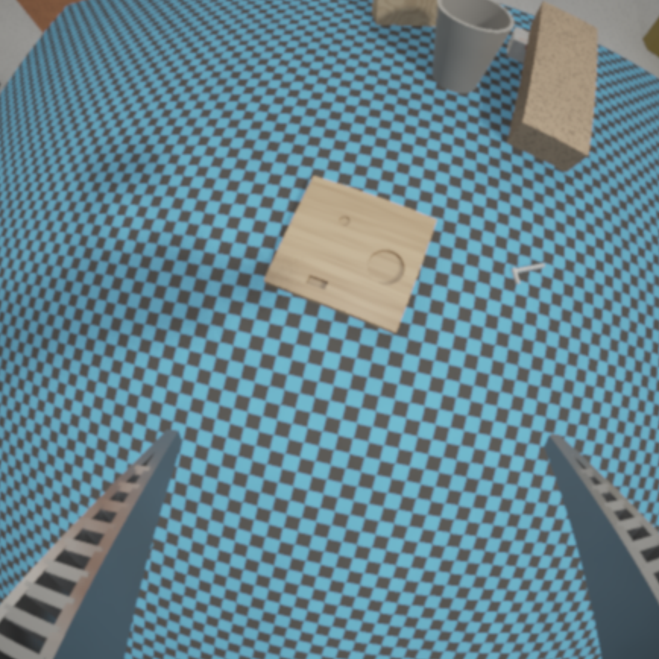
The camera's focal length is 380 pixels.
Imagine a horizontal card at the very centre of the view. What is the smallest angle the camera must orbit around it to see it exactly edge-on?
approximately 80 deg
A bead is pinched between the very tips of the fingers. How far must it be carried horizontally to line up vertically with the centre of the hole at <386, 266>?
approximately 11 cm
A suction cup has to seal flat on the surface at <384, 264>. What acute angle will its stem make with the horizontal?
approximately 90 deg
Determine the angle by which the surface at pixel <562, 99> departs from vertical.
approximately 79 deg
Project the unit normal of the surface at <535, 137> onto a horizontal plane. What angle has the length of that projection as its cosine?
approximately 10 deg
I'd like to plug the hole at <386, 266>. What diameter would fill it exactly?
approximately 3 cm
